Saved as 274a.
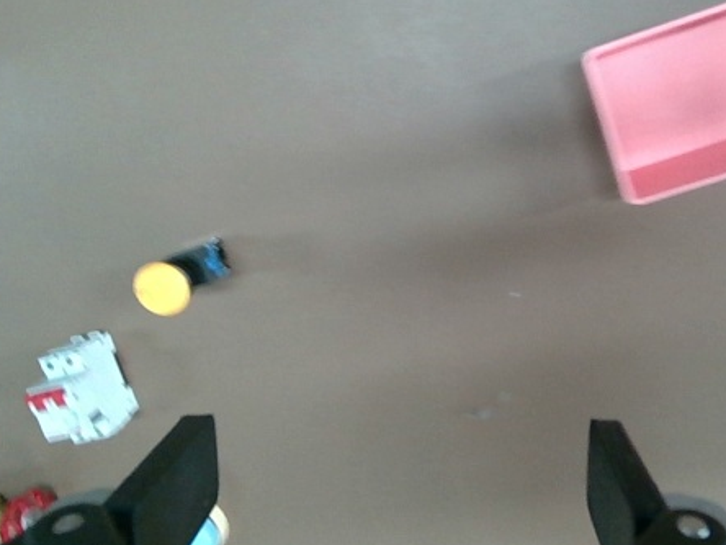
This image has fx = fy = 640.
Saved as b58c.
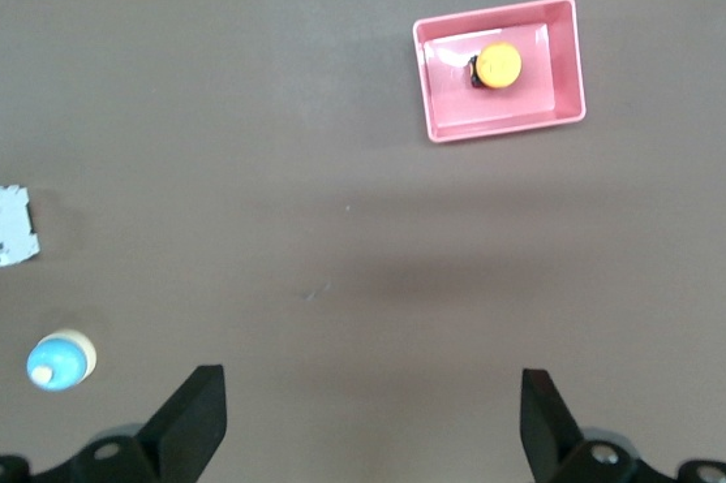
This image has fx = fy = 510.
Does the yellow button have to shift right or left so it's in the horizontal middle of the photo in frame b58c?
left
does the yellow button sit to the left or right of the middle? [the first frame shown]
left
